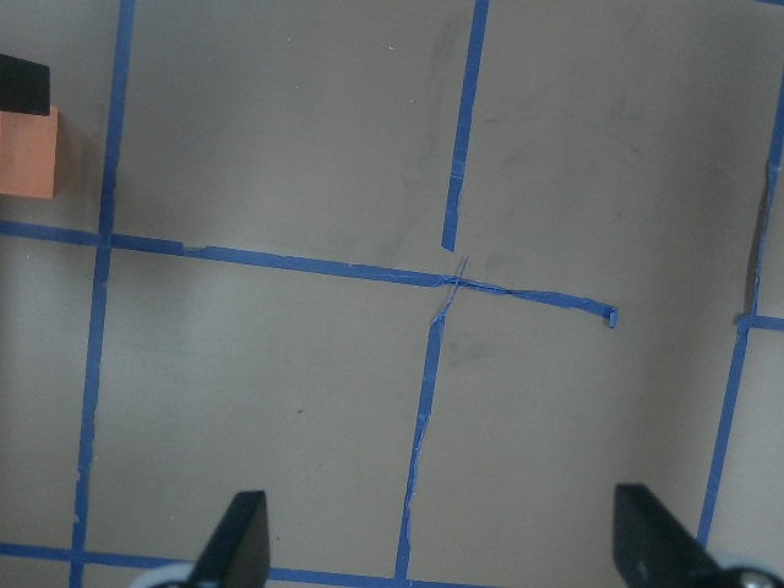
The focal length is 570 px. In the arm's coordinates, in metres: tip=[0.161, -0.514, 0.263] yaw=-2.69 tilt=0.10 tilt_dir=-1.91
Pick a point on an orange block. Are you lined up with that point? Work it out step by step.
Orange block: pixel (28, 135)
Going straight down, the gripper lands at: (389, 361)
Error right in the image ~ -0.233 m
Error up in the image ~ 0.161 m
Image right, in the arm's axes = (cos(yaw), sin(yaw)) = (cos(-2.69), sin(-2.69)) = (-0.900, -0.436)
Image up, in the arm's axes = (-sin(yaw), cos(yaw)) = (0.436, -0.900)
Move = error right * image right + error up * image up = -0.233 * (-0.900, -0.436) + 0.161 * (0.436, -0.900) = (0.280, -0.043) m
Goal = tip + move = (0.161, -0.514) + (0.280, -0.043) = (0.441, -0.557) m
Distance to move = sqrt(0.280**2 + (-0.043)**2) = 0.283 m
Lined up (within 0.02 m)? 0.283 >= 0.02, so no
